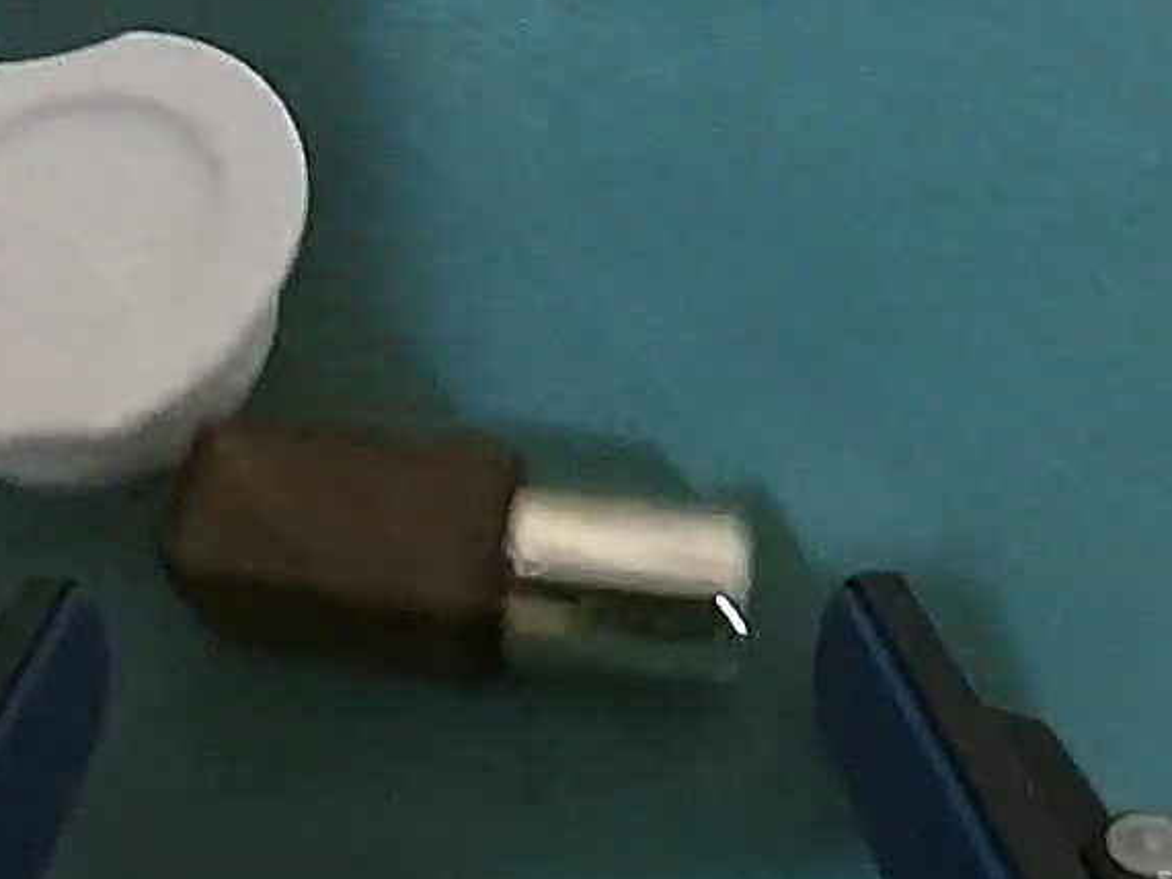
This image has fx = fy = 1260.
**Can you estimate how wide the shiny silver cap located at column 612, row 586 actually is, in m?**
0.023 meters, roughly.

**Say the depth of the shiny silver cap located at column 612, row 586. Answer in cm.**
Estimated at 11.6 centimeters.

